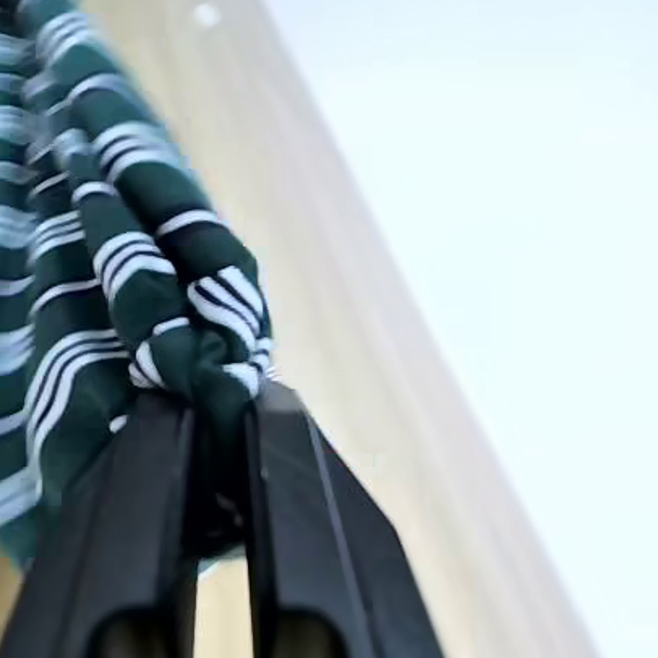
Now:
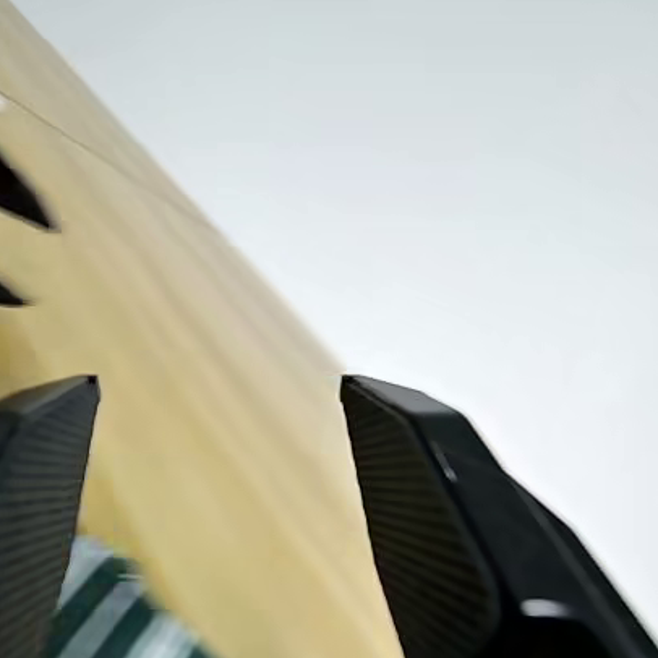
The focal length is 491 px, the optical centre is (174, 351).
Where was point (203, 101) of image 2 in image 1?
[368, 55]
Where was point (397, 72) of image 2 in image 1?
[551, 59]
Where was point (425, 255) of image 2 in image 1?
[527, 225]
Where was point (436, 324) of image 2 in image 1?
[518, 287]
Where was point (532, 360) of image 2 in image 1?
[591, 331]
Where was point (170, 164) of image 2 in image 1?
[324, 107]
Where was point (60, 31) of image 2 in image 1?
out of view
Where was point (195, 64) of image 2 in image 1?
[370, 20]
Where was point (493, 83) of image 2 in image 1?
[632, 85]
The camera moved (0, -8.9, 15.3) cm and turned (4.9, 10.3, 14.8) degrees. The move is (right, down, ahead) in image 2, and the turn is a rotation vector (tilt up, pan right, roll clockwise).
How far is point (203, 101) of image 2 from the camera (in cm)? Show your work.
Match in image 1: (368, 55)
Lens distortion: small
Without the rotation = (368, 55) rotated by (-4.9, -10.3, -14.8) degrees = (198, 94)
Shift in y = 94 − 101 = -7 px, too small to triangulate
Estimated depth ≈ 66.2 cm
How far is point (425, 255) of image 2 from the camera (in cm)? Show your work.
Match in image 1: (527, 225)
Lens distortion: small
Without the rotation = (527, 225) rotated by (-4.9, -10.3, -14.8) degrees = (370, 213)
Shift in x = 370 − 425 = -55 px
Pixels from centre = 370 − 174 = 196 px
Depth = (focal length × move right − pixels from centre × move ahead) ÷ shift = (491 × 0 − 196 × 15.3) ÷ (-55) = (0 − 2998.8) ÷ (-55) = -2998.8 ÷ (-55) = 54.5 cm
